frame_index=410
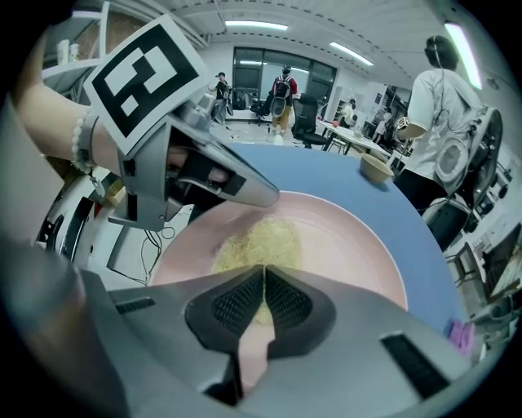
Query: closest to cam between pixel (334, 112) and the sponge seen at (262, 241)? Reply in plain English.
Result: The sponge seen at (262, 241) sits closer.
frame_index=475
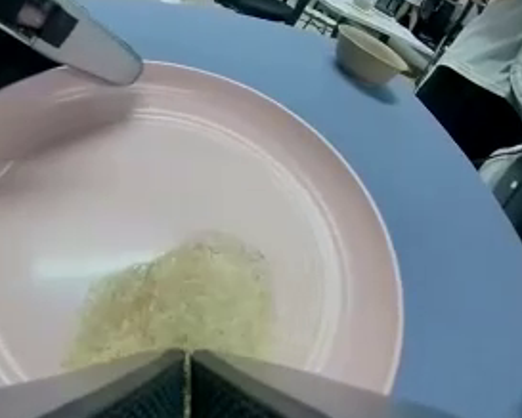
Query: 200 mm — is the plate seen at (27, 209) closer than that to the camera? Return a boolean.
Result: True
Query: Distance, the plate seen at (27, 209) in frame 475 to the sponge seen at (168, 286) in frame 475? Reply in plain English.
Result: Around 91 mm, point to point.
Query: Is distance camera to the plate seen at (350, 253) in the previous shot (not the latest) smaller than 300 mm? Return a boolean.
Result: True
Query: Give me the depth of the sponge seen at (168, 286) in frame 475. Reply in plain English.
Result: It's 115 mm away.
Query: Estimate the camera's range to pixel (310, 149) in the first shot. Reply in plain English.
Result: About 367 mm from the camera.
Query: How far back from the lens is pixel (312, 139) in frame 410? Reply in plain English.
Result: Roughly 1667 mm.
